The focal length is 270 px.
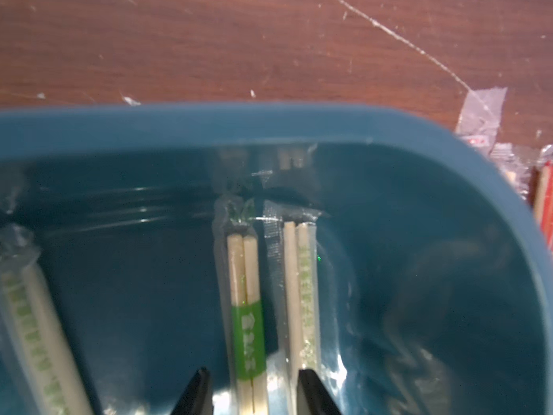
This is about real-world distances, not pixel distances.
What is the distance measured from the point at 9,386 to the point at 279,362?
95 millimetres

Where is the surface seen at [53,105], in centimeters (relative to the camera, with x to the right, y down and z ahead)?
(-7.3, -3.1, 8.2)

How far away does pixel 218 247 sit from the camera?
98 millimetres

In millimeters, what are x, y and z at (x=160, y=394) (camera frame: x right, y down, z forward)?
(-43, 65, 93)

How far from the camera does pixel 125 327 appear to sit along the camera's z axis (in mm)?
88

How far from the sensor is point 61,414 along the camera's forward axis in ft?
0.27

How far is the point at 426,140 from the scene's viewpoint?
47mm

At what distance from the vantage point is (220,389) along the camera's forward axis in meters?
0.10

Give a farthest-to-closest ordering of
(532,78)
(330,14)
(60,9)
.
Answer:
(532,78) → (330,14) → (60,9)

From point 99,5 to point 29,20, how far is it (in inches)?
0.83

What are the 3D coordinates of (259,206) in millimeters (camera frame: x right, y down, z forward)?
(-7, 0, 101)

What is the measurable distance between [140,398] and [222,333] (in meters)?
0.04

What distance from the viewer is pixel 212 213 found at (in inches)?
3.84

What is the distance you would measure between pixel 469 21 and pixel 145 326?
18.1 centimetres

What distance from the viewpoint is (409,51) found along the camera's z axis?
0.12 m

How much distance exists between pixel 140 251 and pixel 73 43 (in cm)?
6.7

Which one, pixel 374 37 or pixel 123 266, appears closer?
pixel 123 266

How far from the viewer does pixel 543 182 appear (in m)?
0.14

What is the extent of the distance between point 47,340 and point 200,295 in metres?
0.05

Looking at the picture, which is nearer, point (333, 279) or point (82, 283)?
point (82, 283)

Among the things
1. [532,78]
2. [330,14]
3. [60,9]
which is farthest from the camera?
[532,78]

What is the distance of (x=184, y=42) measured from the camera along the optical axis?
0.09 metres
